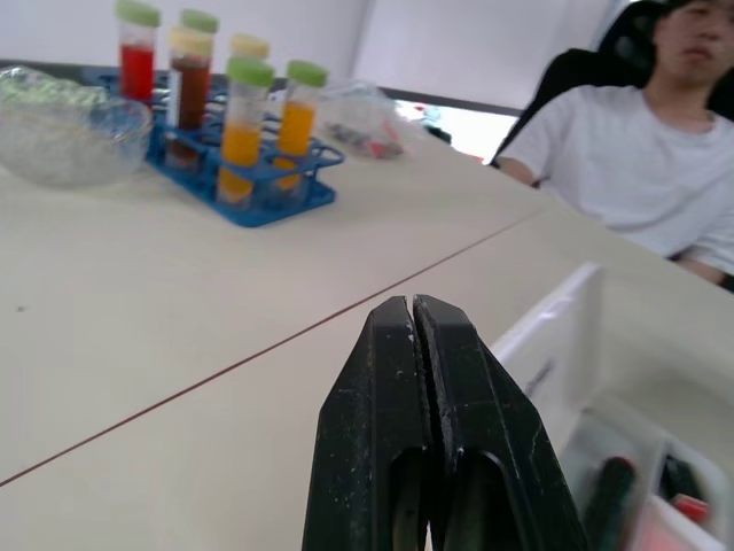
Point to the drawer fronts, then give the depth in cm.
Drawer fronts not found.
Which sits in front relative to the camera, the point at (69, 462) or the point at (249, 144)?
The point at (69, 462).
